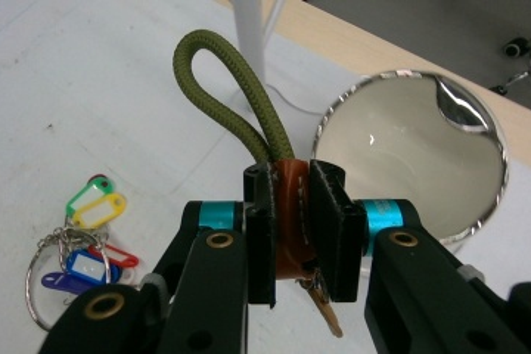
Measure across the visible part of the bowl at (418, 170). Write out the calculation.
Actual span ≈ 12.4 cm
Opposite edges: (333, 103), (504, 190)
Apparent span = √((504 - 333)² + (190 - 103)²) = 192 px
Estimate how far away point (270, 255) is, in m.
0.080
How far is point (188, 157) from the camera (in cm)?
32.9
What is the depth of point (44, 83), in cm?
37.5
